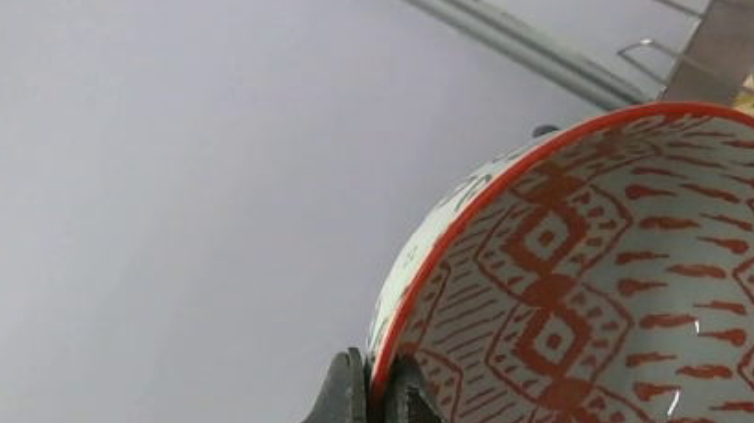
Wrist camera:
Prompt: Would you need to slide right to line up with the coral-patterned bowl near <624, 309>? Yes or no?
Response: yes

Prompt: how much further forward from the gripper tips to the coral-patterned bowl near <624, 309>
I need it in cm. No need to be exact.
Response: 3 centimetres

